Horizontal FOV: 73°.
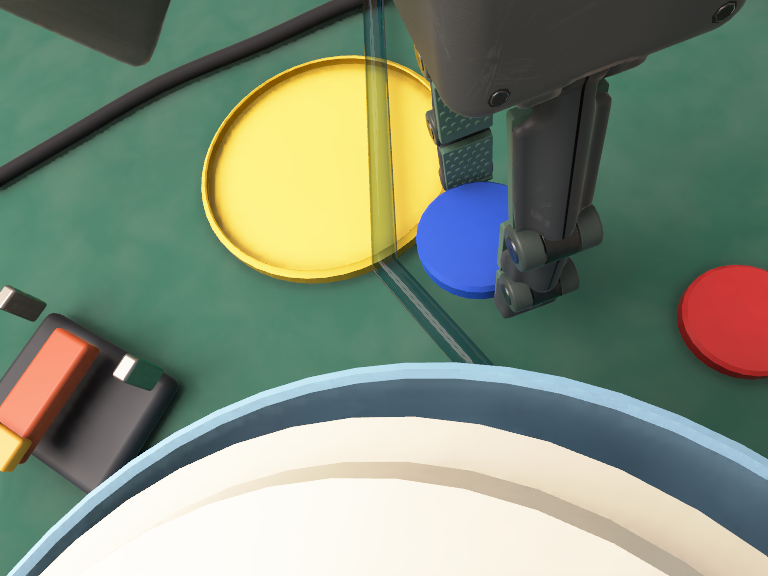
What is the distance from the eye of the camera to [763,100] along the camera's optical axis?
31.7 centimetres

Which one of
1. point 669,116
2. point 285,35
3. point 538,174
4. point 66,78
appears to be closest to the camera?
point 538,174

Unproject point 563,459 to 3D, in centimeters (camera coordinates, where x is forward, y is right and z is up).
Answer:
(10.4, 3.6, -3.5)

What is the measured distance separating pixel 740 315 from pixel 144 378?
0.314m

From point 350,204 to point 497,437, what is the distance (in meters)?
0.250

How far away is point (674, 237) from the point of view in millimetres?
294

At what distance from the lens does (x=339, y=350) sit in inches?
12.00

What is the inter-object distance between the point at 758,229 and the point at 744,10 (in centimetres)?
16.6

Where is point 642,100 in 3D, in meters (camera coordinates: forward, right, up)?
(0.332, 0.166, 0.121)

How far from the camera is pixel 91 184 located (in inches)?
15.38

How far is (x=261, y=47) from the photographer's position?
1.327ft

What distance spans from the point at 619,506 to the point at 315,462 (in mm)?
61

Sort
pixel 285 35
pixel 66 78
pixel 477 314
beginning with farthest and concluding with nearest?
pixel 66 78
pixel 285 35
pixel 477 314

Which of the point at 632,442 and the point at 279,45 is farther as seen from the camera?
the point at 279,45

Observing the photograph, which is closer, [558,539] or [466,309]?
[558,539]

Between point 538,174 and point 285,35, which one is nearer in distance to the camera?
point 538,174

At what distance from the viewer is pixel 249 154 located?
0.370 metres

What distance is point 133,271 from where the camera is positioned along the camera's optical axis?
0.353 m

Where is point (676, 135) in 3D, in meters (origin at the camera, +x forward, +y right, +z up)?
(0.318, 0.181, 0.094)

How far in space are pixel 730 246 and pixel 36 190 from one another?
47.7 cm

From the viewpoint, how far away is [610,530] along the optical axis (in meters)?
0.089

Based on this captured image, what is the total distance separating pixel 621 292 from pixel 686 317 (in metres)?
0.034

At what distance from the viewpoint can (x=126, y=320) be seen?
339 millimetres
